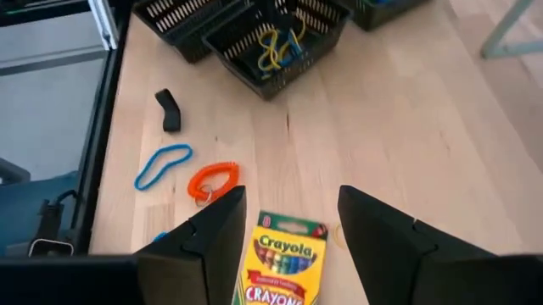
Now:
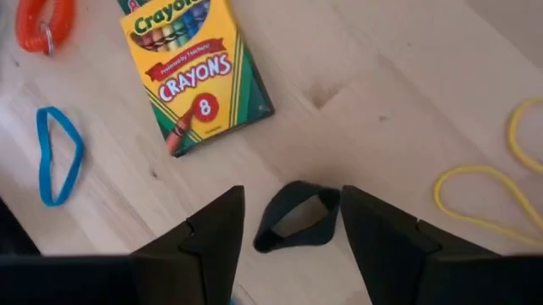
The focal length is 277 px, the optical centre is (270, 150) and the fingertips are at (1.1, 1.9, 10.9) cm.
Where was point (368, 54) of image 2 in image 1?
out of view
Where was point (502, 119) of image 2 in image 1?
out of view
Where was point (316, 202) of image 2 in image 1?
out of view
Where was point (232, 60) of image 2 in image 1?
out of view
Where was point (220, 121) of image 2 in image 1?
out of view
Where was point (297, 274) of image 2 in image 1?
out of view
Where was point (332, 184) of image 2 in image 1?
out of view
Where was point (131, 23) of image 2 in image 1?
[259, 233]
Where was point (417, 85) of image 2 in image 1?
out of view
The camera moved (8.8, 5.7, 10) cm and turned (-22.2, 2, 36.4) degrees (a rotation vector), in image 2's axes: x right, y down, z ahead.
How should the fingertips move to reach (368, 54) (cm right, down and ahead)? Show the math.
Same point in image 1: out of view, so can't triangulate
Depth by eye: about 15.6 cm
Right of the camera = (x - centre x) * depth / focal length = (368 - 270) * 15.6 / 277 = 5.5 cm
Down from the camera = (y - centre y) * depth / focal length = (54 - 150) * 15.6 / 277 = -5.4 cm
Offset = (right, down, depth) - fingertips = (5.5, -5.4, 15.6) - (1.1, 1.9, 10.9) = (4.4, -7.3, 4.7) cm
If I closed now, would that point be between the fingertips? no
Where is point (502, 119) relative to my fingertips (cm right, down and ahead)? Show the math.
Same point in image 1: out of view, so can't triangulate
Depth by eye: about 14.3 cm
Right of the camera: about 12.2 cm
Down from the camera: about -1.7 cm
Offset = (right, down, depth) - fingertips = (12.2, -1.7, 14.3) - (1.1, 1.9, 10.9) = (11.1, -3.6, 3.4) cm
If I closed now, would that point be between the fingertips? no
